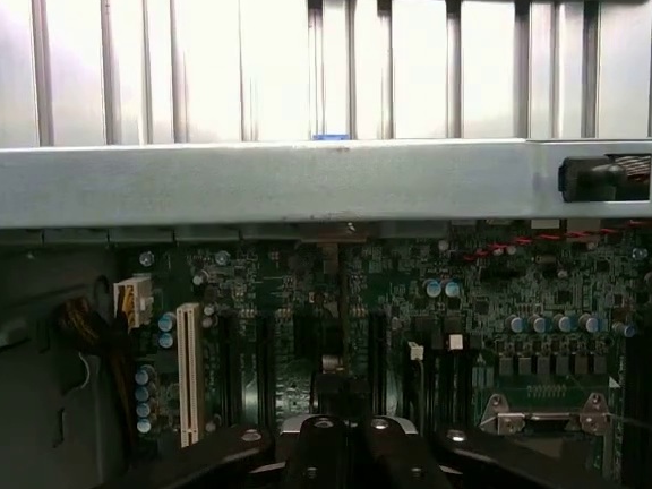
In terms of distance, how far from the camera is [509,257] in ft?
0.799

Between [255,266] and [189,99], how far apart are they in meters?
0.104

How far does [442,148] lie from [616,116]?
22.9cm

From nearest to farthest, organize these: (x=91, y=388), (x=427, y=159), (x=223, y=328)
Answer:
(x=427, y=159) < (x=91, y=388) < (x=223, y=328)

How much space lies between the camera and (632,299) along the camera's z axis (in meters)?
0.247

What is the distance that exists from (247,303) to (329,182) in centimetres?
16.5

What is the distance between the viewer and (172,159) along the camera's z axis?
0.299 feet

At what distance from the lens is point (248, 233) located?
134 millimetres

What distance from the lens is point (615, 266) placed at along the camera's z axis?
0.811 feet

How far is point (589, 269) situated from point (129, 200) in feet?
0.798

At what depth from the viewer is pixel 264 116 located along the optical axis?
0.842ft

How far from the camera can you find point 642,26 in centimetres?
26.0

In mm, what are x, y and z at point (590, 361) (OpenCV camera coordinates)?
(146, 65, 246)

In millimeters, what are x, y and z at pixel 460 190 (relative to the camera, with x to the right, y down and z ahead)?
(28, -11, 93)

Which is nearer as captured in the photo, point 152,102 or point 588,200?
point 588,200

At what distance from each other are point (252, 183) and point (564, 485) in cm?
8.3

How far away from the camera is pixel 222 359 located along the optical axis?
244 millimetres

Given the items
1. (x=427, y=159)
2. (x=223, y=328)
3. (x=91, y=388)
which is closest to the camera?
(x=427, y=159)

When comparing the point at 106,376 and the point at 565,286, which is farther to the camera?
the point at 565,286

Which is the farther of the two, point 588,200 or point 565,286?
point 565,286

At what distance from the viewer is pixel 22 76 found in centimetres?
25.1

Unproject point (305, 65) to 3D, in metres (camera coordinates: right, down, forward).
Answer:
(-0.012, -0.103, 0.257)

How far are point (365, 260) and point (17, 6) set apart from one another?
245 mm
